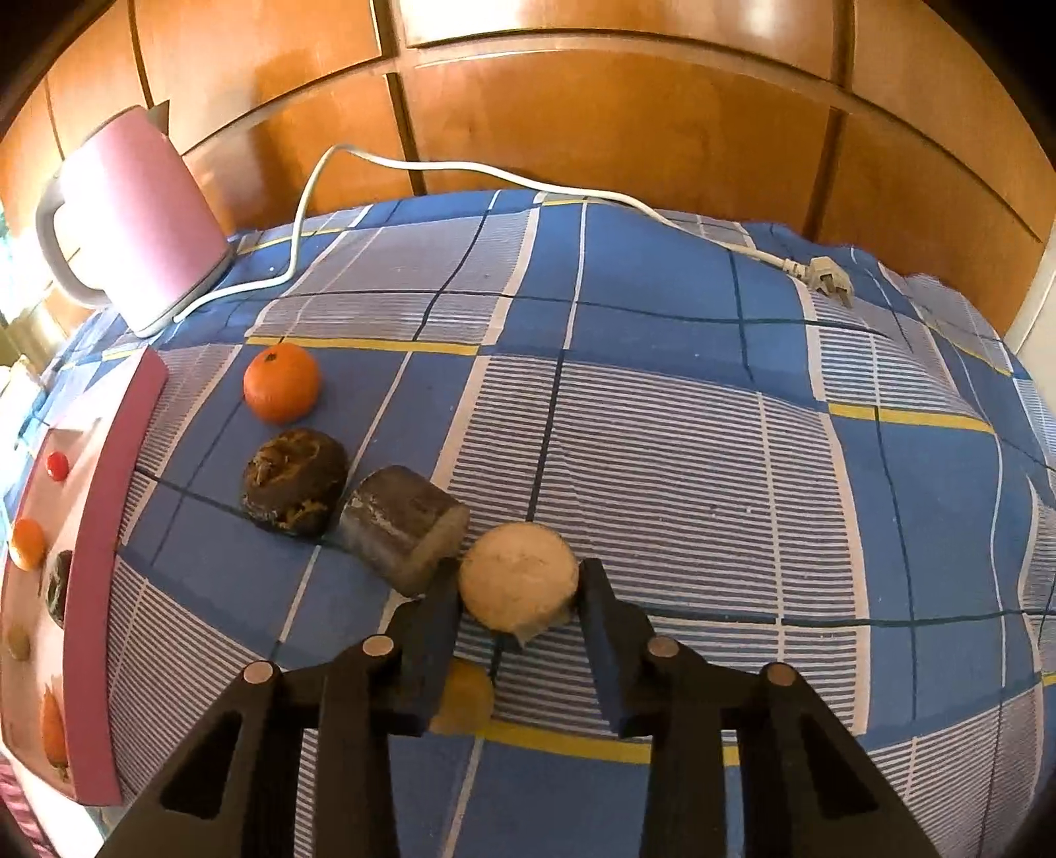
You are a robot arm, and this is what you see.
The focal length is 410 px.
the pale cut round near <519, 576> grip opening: 3.3 centimetres.
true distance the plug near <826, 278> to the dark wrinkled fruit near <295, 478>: 32.5 centimetres.
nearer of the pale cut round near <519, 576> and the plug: The pale cut round.
